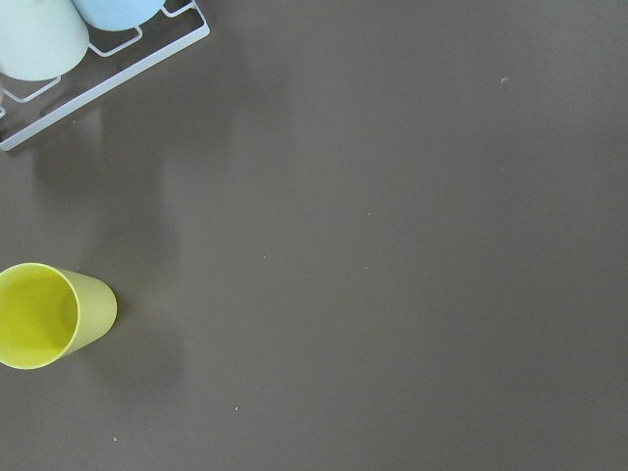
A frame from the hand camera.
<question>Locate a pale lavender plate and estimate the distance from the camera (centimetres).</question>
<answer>This photo doesn't show any pale lavender plate.</answer>
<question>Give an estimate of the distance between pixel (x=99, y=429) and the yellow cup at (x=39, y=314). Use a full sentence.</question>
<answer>Between pixel (x=99, y=429) and the yellow cup at (x=39, y=314), the distance is 11.3 cm.</answer>
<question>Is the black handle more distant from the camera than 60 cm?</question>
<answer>I don't see the black handle anywhere in the frame.</answer>
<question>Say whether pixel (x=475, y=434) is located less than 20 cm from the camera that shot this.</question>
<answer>no</answer>
